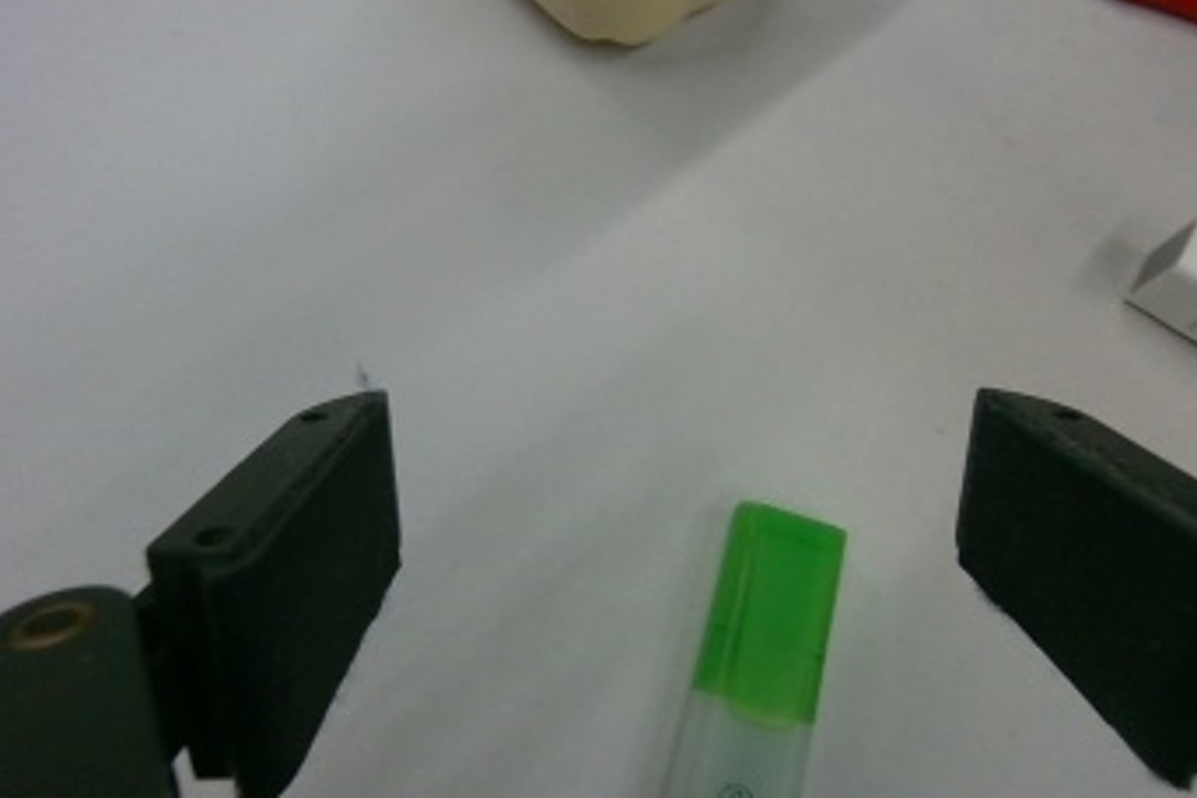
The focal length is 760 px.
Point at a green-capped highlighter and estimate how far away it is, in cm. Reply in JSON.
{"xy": [761, 663], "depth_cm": 14.9}
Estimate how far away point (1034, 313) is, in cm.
19.7
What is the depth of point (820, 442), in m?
0.178
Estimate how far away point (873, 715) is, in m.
0.158
